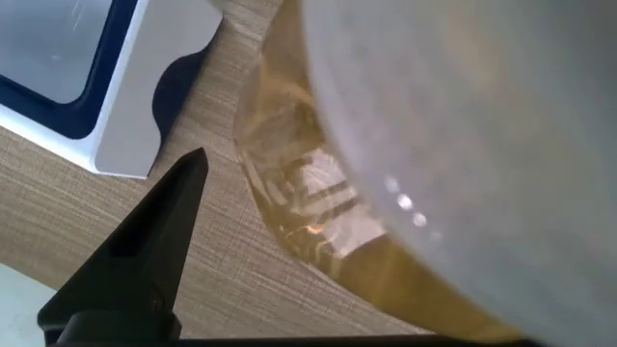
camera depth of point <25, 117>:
11.6 cm
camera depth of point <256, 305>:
15.5 cm
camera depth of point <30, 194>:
16.6 cm
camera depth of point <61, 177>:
16.5 cm
